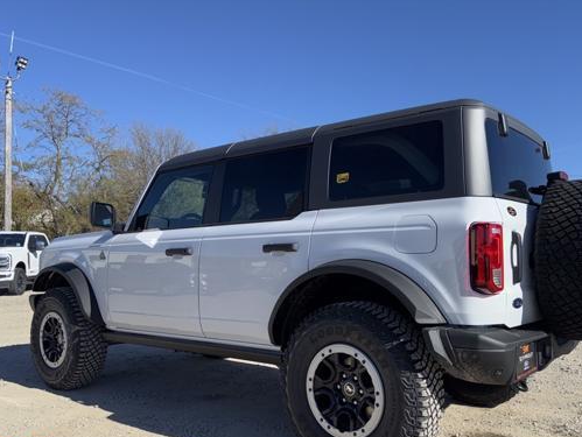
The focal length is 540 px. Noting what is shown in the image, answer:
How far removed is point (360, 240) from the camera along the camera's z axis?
10.5ft

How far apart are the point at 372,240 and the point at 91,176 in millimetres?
33503

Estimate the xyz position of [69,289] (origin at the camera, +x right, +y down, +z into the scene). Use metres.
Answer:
(-2.14, 0.69, 5.32)

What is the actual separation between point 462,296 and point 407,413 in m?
0.69

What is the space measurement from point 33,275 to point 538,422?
16082 mm

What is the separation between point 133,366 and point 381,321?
4.23 m

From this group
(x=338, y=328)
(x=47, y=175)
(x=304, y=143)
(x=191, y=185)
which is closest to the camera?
(x=338, y=328)

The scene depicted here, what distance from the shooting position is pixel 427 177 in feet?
10.1

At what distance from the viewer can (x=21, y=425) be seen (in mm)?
4168

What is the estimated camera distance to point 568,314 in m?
2.99

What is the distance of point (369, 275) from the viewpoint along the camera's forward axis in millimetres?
3030

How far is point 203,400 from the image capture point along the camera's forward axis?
16.0ft

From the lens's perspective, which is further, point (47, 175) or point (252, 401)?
point (47, 175)

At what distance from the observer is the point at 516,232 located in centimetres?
297

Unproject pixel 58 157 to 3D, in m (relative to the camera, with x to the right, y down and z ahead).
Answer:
(-13.90, -3.62, 33.39)

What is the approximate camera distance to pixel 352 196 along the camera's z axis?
3.40m

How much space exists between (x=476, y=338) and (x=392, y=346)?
0.46 m

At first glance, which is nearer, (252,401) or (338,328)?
(338,328)

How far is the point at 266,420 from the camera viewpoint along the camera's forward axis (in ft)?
13.9

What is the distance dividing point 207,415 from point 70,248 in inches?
87.5

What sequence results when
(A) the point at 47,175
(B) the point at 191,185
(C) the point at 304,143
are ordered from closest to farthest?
(C) the point at 304,143 → (B) the point at 191,185 → (A) the point at 47,175

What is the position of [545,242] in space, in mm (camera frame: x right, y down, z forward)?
(1449, 139, 3025)
